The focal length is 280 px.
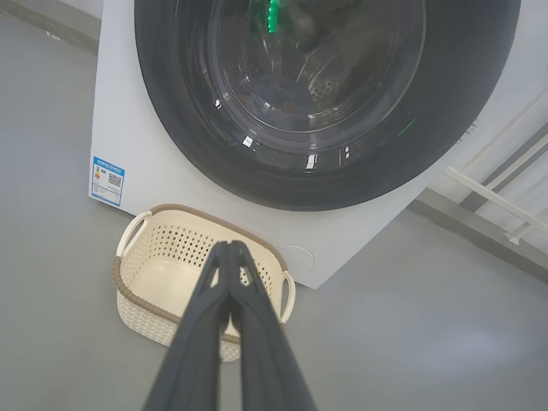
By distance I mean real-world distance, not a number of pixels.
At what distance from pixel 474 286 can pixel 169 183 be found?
122.4cm

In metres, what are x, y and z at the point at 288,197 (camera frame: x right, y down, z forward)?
(0.023, -0.012, 0.471)

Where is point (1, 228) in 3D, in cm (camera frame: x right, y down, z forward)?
(-48.5, 4.2, 42.9)

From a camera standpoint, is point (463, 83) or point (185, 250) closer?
point (463, 83)

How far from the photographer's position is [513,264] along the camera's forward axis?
60.37 inches

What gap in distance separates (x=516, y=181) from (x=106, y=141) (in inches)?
70.79

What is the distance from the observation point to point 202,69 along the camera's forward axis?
1.279ft

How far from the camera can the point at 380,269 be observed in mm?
927

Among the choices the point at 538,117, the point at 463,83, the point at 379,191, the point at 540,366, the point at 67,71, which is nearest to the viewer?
the point at 463,83

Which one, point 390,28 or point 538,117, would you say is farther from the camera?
point 538,117

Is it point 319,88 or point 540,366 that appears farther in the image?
point 540,366

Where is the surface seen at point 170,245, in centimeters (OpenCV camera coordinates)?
(-20.7, 8.1, 54.3)

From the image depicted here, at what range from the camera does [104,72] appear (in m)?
0.393

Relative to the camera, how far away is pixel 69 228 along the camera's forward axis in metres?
0.500

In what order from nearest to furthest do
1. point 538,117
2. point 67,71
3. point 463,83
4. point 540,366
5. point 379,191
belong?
point 463,83 < point 379,191 < point 67,71 < point 540,366 < point 538,117

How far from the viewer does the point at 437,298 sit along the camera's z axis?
0.972 meters

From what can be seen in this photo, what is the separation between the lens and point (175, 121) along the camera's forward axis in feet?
1.335

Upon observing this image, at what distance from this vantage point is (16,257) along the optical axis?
0.414 metres

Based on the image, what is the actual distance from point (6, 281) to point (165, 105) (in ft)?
1.248

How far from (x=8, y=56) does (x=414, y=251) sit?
1.501 m

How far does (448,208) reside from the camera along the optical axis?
5.014 ft

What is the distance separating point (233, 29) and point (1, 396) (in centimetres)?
58.0

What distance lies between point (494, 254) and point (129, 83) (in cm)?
180.1
